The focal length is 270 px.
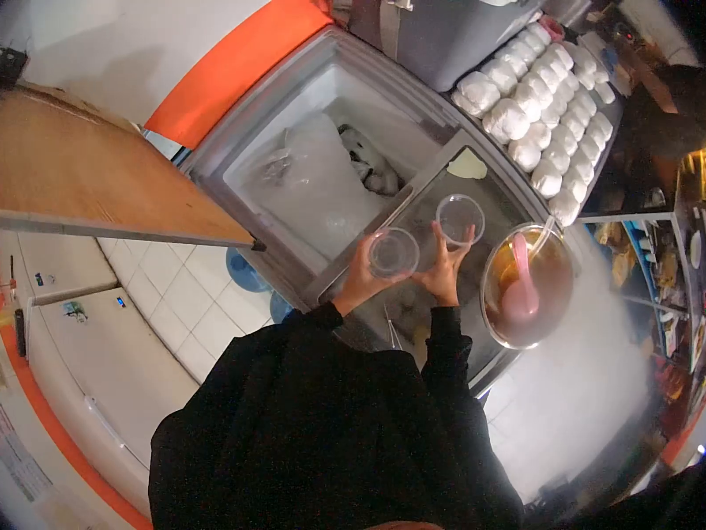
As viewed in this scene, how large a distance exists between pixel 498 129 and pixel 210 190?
669 mm

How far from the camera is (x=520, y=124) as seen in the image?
0.423 metres

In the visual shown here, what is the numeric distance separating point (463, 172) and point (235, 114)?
52.6 centimetres

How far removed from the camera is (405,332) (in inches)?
35.29

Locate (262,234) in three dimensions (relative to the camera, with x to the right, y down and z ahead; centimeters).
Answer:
(-19.8, -6.7, 56.9)

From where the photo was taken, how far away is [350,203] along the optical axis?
78.1 cm

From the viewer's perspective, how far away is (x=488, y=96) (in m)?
0.419

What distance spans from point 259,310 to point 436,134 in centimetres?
134.5

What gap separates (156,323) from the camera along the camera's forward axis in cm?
142.0

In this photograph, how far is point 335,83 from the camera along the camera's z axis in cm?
67.0

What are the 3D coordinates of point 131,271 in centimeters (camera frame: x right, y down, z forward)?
(-151.0, 5.7, 140.4)

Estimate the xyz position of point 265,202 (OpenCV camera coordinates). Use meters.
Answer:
(-0.225, -0.160, 0.665)

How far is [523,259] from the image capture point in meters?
0.466

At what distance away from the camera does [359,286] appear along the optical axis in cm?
46.4

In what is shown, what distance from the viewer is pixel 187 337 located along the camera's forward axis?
141.5 cm
